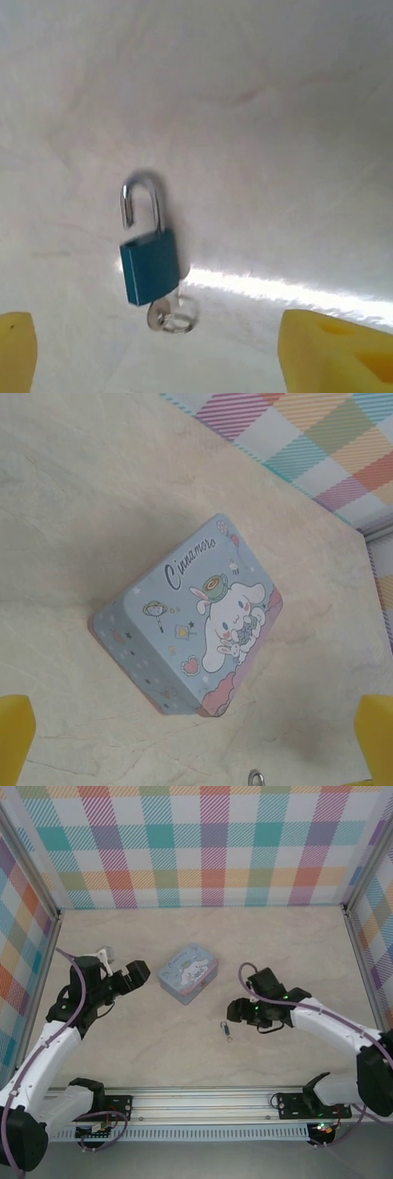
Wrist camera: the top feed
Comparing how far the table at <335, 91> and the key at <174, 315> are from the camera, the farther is the key.
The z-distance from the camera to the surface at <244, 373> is 172 mm.
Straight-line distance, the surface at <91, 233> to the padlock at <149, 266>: 43 mm.
